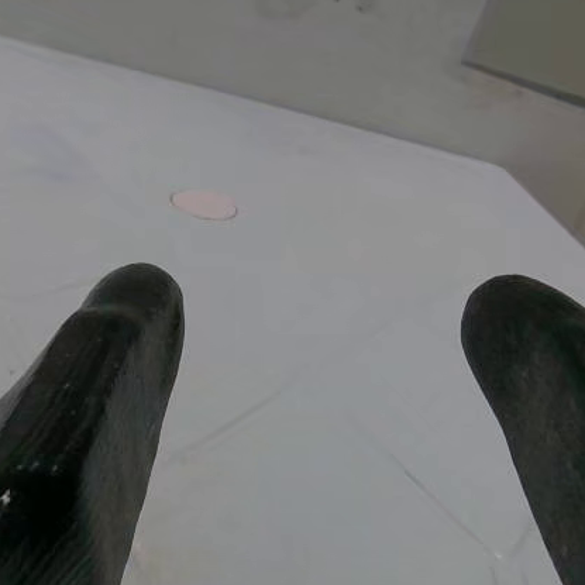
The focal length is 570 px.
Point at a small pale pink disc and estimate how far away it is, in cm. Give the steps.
Pixel: (202, 203)
Edge pixels: (170, 201), (236, 207)
Span in pixels = √((236 − 170)² + (207 − 201)²) = 66 px
True span ≈ 5.0 cm
Depth = focal length × true span / span in pixels = 570 × 5.0 / 66 = 43.2 cm
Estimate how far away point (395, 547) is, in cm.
20.1
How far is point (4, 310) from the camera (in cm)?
25.4
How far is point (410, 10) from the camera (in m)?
0.808
